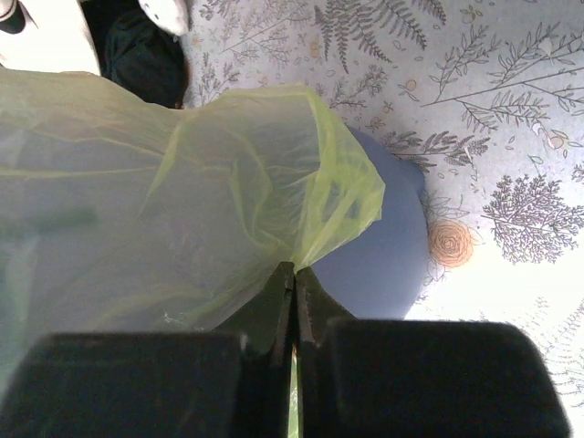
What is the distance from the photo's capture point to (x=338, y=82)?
1.045ft

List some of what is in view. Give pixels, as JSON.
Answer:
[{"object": "bin", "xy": [383, 265]}, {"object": "trash bag", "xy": [228, 182]}]

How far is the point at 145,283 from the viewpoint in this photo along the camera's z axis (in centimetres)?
14.6

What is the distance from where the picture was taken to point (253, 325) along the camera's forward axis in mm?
81

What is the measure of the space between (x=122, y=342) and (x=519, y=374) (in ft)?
0.119

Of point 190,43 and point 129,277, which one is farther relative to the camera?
point 190,43

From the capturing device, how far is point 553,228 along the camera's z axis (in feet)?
0.738

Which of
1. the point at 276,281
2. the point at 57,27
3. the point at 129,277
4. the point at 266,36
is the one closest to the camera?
the point at 276,281

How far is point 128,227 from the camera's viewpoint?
153 millimetres

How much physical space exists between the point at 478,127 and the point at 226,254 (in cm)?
19.6

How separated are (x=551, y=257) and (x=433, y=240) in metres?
0.080

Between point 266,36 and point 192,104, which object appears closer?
point 266,36

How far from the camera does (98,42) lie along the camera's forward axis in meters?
0.480

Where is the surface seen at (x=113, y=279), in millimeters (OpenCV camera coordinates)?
(-74, 23, 145)

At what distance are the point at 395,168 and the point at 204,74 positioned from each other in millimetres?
328

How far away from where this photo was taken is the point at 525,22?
0.210 meters

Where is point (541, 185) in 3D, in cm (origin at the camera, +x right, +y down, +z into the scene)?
(15.9, -2.5, 22.4)

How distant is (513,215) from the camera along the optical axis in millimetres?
240
